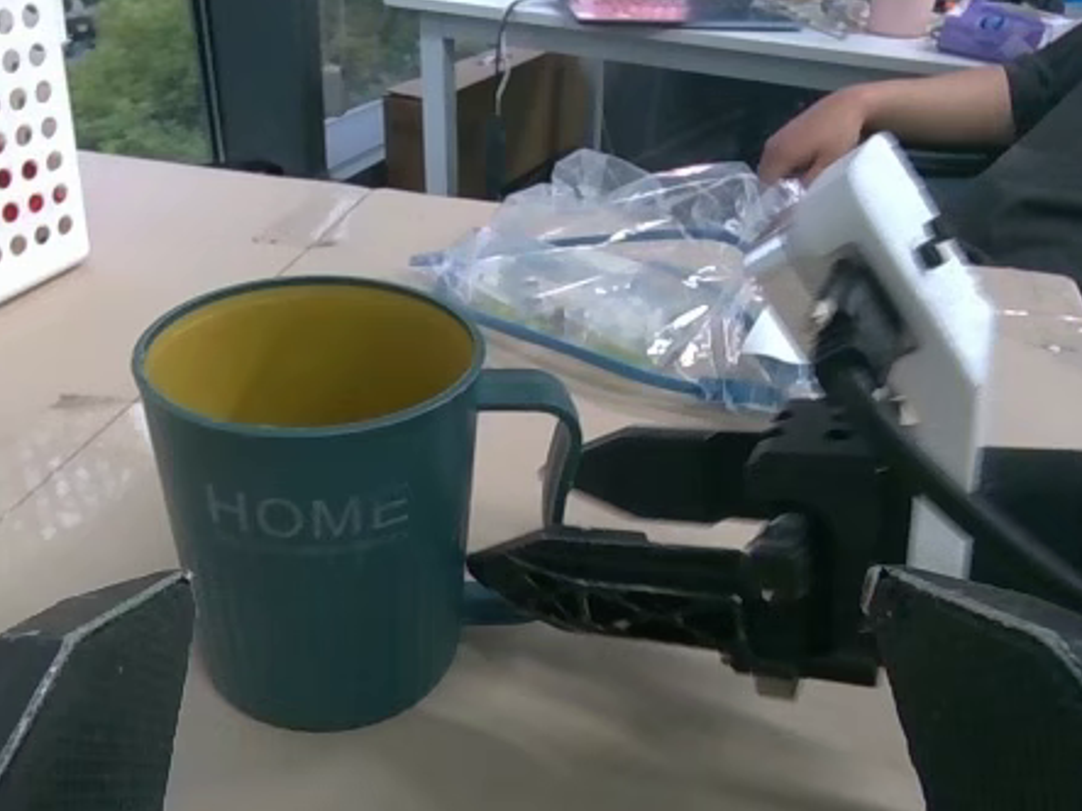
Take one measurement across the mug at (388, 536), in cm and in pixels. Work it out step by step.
True size ≈ 11.0 cm
Edge pixels: (329, 278), (425, 695)
Size in pixels = √((425 − 329)² + (695 − 278)²) = 428 px
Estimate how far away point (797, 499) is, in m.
0.196
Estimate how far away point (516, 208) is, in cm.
46.8
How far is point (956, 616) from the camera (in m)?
0.085
